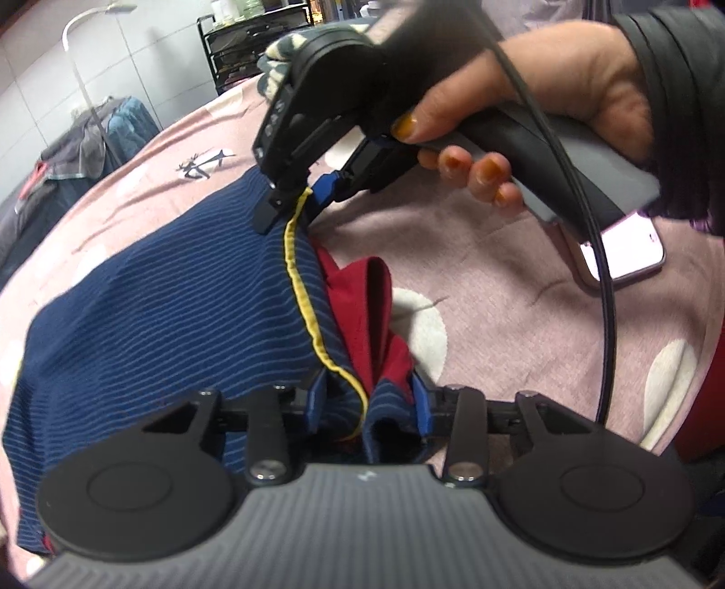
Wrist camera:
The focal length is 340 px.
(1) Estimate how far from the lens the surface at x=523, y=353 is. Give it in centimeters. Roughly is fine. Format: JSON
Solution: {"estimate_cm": 17}
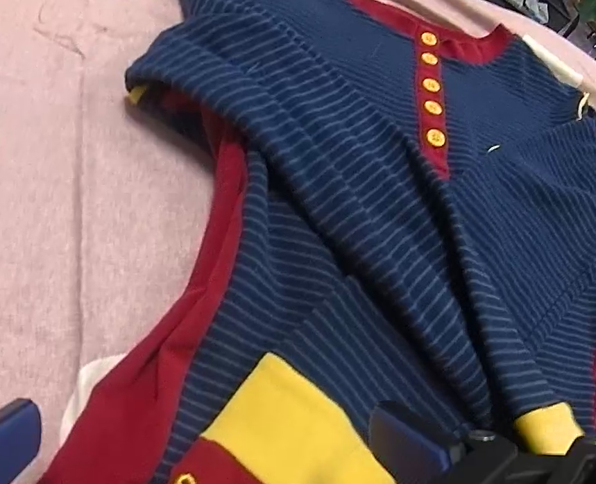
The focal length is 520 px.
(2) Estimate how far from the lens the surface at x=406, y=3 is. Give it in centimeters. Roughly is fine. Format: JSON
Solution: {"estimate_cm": 43}
